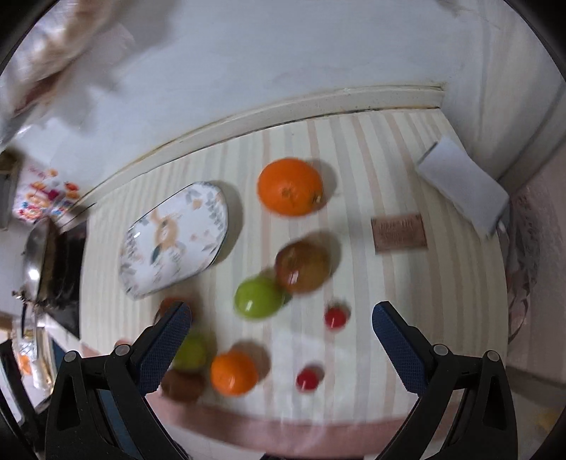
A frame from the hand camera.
Give me the width of the red-brown apple, please. (in meters) Reply in plain English.
Answer: Approximately 0.061 metres.
Measure the white box near (462, 185) to the brown card near (398, 234), straight line. (in meters) Reply in plain English.
Answer: Best guess: 0.130 metres.
What's the distance from my viewpoint to the white box? (in meters) Reply in plain English.
Answer: 0.221 metres, roughly.
